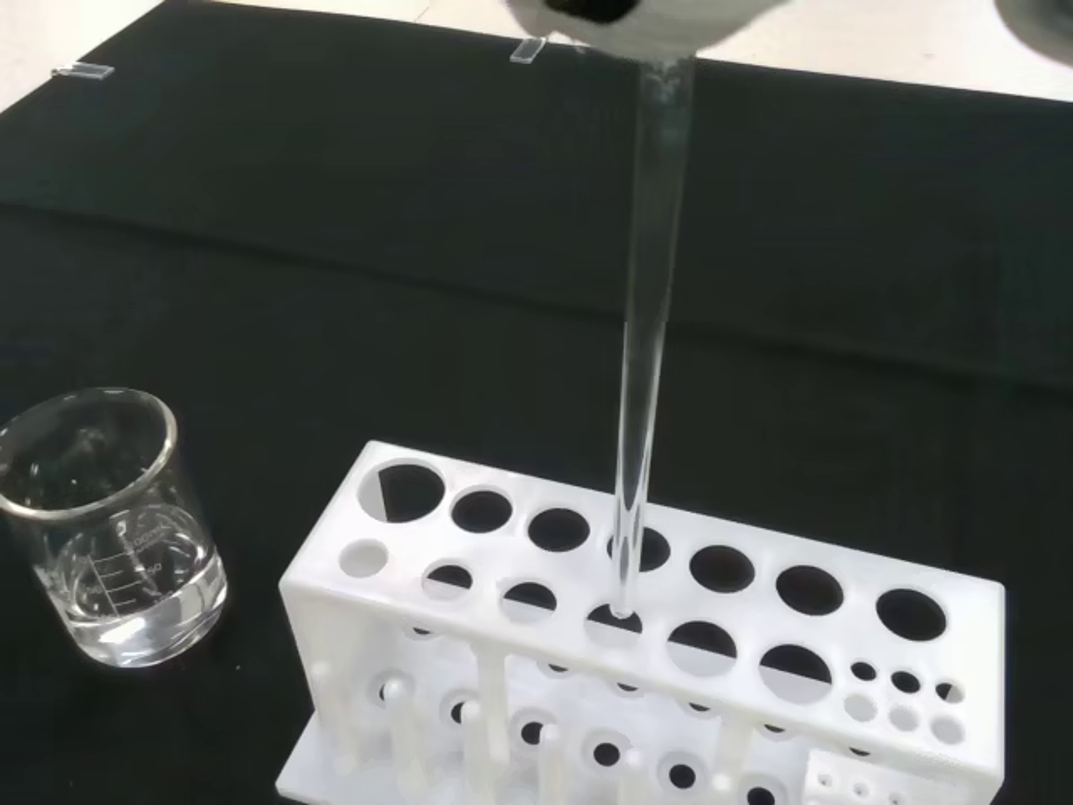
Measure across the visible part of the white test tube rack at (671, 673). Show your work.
Actual size ≈ 23.5 cm
Opposite edges: (290, 623), (1005, 623)
Apparent size = 1005 - 290 = 715 px
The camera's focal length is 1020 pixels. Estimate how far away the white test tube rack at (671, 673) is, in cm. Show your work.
Distance = focal length * actual size / apparent size = 1020 * 23.5 / 715 = 33.5 cm
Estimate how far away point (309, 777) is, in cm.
38.1
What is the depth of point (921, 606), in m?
0.375
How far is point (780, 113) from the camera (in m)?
0.761
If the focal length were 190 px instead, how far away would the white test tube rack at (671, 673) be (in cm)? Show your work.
Distance = focal length * actual size / apparent size = 190 * 23.5 / 715 = 6.2 cm
